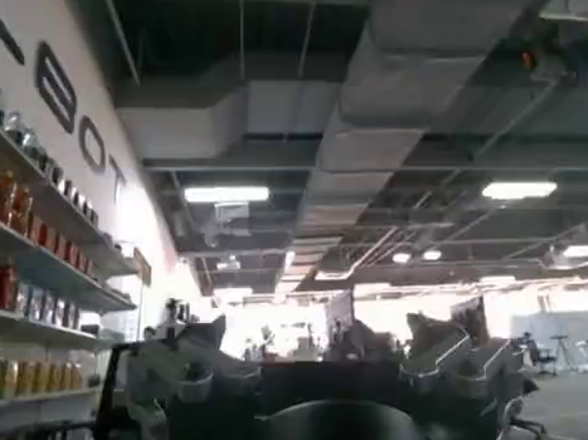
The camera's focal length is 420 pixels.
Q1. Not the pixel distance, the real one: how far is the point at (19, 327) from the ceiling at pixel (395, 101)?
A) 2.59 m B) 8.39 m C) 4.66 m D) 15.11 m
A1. A

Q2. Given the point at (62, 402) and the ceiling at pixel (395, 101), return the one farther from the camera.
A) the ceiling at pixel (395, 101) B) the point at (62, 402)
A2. A

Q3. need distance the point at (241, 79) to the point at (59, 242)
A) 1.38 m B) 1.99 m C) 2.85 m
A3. B

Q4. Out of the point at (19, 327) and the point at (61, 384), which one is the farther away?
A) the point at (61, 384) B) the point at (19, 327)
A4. A

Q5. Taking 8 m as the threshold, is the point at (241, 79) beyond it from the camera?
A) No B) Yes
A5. A

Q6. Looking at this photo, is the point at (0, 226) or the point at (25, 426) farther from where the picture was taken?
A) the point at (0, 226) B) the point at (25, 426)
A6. B

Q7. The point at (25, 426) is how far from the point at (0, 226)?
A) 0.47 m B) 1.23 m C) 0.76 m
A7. C

